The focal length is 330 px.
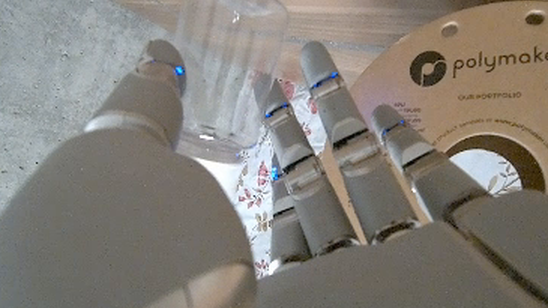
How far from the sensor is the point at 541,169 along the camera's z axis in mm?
180

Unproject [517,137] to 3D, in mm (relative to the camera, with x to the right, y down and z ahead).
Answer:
(134, -8, 186)

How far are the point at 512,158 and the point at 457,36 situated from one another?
0.240 feet

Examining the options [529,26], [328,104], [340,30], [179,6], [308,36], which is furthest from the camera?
[179,6]

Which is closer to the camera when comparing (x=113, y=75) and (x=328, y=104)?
(x=328, y=104)

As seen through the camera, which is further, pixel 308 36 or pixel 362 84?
pixel 308 36

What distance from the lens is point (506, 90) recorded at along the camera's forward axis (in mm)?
191

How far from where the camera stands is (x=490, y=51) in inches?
7.76

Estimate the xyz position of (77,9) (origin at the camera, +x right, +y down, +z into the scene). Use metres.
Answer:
(-0.403, -0.269, 0.692)

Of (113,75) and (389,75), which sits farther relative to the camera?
(113,75)

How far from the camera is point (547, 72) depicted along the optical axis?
0.604 ft

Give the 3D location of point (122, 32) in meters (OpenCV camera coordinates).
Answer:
(-0.340, -0.248, 0.757)

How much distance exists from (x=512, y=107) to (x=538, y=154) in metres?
0.03

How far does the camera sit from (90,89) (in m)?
0.75

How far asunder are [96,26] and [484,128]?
76.4 centimetres

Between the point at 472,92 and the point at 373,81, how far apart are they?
0.190 feet

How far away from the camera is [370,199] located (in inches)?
4.34

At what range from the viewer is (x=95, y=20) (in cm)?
71.7

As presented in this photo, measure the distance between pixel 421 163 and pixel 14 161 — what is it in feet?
2.69

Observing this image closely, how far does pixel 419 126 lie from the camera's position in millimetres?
209

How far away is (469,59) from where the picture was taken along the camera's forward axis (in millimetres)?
201

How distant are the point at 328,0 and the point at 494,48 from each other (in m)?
0.14

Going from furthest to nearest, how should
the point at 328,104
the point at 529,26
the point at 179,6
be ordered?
the point at 179,6 → the point at 529,26 → the point at 328,104
